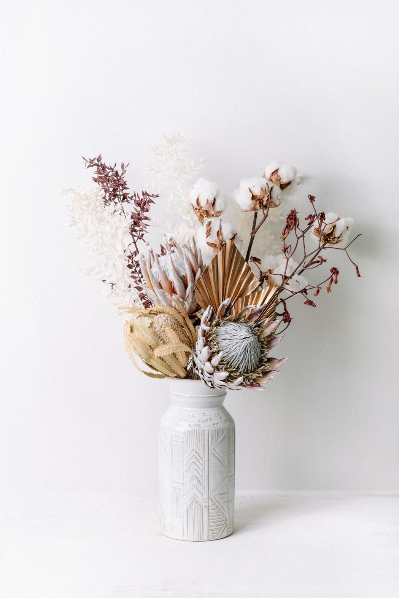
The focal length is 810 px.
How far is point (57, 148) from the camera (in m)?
1.428
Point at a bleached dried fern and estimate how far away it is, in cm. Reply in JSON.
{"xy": [175, 174], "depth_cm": 132.3}
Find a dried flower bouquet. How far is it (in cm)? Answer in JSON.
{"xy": [207, 264], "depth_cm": 130.9}
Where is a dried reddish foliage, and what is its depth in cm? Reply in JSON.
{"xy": [137, 215], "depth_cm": 127.0}
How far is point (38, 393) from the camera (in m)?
1.448
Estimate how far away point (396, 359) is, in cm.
145.7
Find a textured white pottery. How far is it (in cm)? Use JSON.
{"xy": [196, 464], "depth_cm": 123.0}
